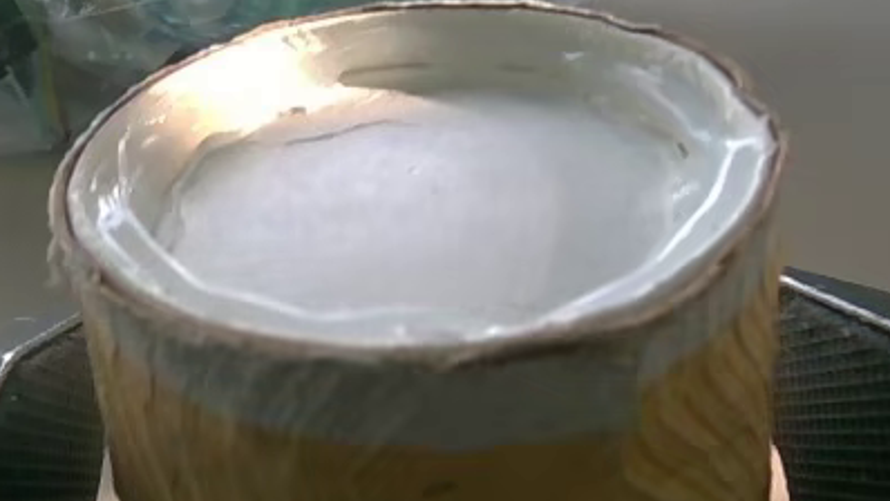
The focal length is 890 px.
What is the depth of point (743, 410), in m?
0.068
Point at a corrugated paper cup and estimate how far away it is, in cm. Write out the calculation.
Location: (423, 276)
Opposite edges: (101, 402), (770, 402)
Size in pixels = 770 − 101 = 669 px
Real size ≈ 5.3 cm
Depth = focal length × real size ÷ size in pixels = 890 × 5.3 ÷ 669 = 7.1 cm
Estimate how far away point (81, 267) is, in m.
0.065
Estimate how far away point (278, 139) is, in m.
0.083
